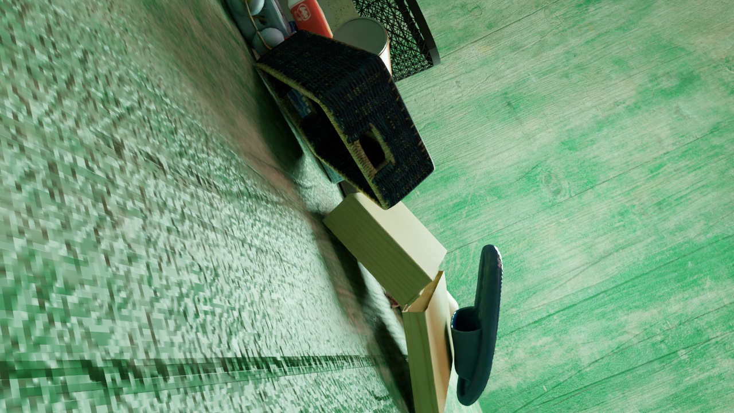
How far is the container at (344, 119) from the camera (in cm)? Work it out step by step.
Opposite edges: (295, 33), (408, 193)
Physical span ≈ 20.7 cm
Apparent span = √((408 − 295)² + (193 − 33)²) = 196 px
Focal length ≈ 530 px
Distance = focal length × physical span / apparent span = 530 × 20.7 / 196 = 56.0 cm
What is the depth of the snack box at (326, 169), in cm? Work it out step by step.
Opposite edges: (289, 22), (337, 182)
Physical span ≈ 23.2 cm
Apparent span = √((337 − 289)² + (182 − 22)²) = 167 px
Distance = focal length × physical span / apparent span = 530 × 23.2 / 167 = 73.6 cm
